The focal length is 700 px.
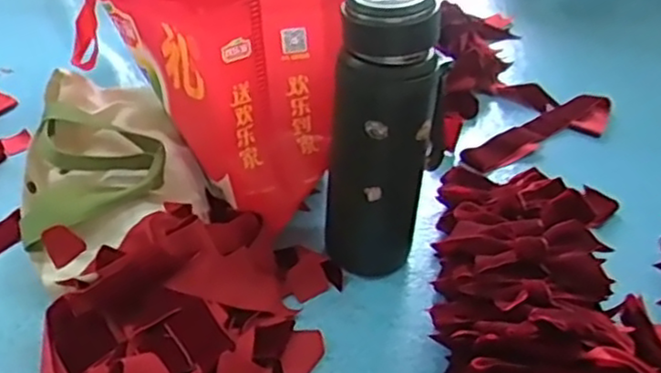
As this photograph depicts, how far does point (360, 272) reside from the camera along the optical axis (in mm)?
649

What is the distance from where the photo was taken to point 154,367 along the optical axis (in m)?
0.477

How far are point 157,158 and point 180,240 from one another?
9.1 centimetres

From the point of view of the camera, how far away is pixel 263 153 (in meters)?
0.639

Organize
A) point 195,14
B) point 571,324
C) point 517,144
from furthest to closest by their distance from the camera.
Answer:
1. point 517,144
2. point 195,14
3. point 571,324

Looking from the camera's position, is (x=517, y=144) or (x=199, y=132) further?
(x=517, y=144)

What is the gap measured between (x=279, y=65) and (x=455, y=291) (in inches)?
9.43

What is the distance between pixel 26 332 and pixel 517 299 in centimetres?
39.8

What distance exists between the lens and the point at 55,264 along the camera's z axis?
58.5cm

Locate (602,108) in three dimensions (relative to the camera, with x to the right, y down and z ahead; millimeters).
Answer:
(346, -100, 901)

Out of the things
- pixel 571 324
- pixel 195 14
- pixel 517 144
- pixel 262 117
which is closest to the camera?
pixel 571 324

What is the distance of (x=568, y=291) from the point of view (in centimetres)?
55.4

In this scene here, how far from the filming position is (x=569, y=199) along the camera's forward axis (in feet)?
2.030

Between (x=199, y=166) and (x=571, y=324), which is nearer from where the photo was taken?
(x=571, y=324)

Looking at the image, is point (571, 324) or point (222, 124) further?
point (222, 124)

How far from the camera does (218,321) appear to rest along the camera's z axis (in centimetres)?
56.2

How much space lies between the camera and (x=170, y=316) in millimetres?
541

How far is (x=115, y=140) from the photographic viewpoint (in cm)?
65.4

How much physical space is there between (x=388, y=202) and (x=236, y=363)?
7.76 inches

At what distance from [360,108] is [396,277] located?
6.84 inches

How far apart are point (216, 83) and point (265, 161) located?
0.093 m

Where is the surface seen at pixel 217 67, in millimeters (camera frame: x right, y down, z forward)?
(-93, -98, 573)

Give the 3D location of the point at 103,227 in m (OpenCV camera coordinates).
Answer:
(-0.196, 0.035, 0.598)
